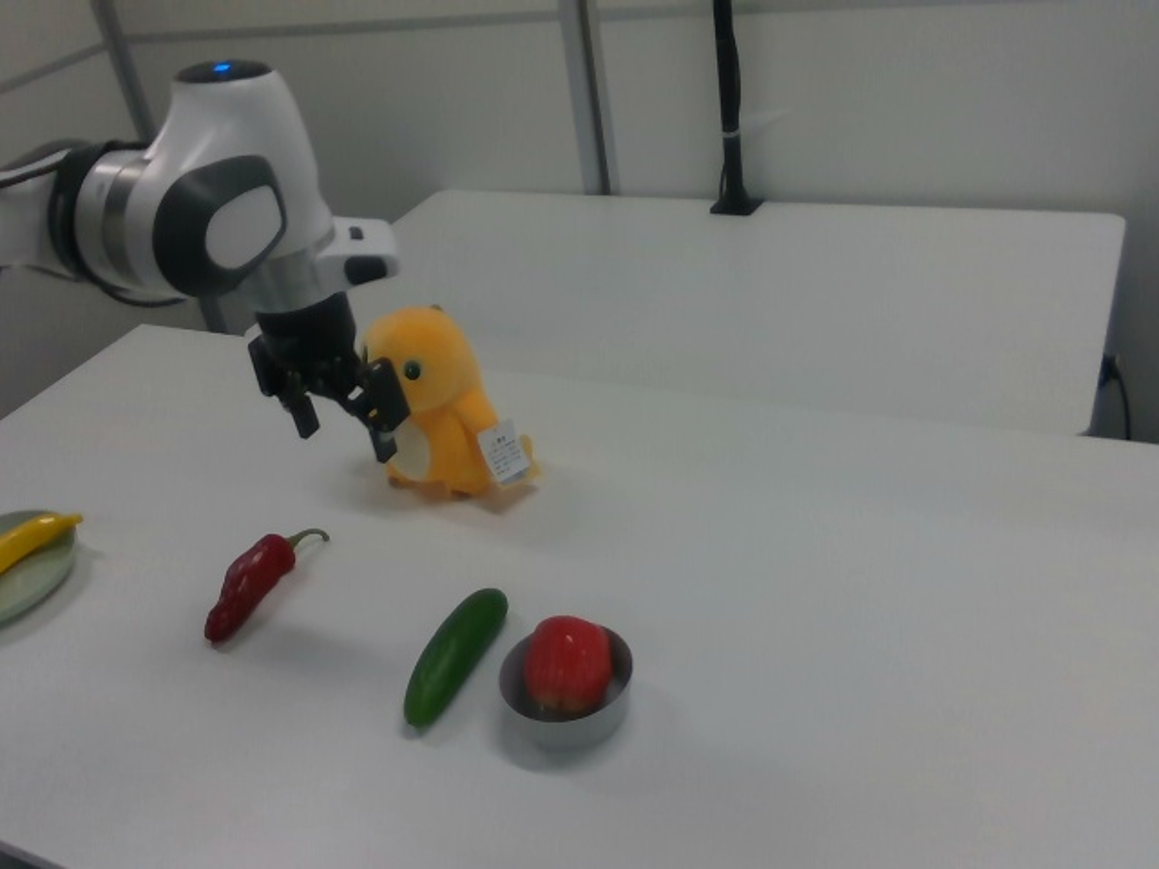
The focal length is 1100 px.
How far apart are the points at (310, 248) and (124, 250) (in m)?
0.146
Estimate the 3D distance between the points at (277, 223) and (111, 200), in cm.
11.0
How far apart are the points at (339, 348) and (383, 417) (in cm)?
6.8
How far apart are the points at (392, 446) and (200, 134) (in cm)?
32.2
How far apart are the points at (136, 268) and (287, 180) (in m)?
0.129
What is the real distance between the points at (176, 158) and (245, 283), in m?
0.133
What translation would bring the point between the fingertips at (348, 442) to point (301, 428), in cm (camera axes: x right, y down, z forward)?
-4.5, -1.3, 0.6
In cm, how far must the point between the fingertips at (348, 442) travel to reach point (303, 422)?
4.7
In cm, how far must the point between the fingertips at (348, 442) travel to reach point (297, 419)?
5.1
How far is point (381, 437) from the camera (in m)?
0.957
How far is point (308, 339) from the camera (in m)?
0.889
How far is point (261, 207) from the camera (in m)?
0.769
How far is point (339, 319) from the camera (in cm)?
90.1
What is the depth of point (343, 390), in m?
0.937
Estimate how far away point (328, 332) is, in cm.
89.4
